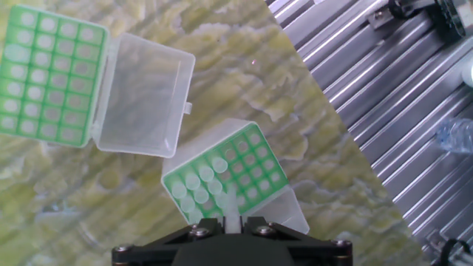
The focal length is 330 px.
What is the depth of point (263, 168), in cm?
38.5
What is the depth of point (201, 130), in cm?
49.9
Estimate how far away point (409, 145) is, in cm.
59.3
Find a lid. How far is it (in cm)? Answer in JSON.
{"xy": [143, 106], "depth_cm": 47.4}
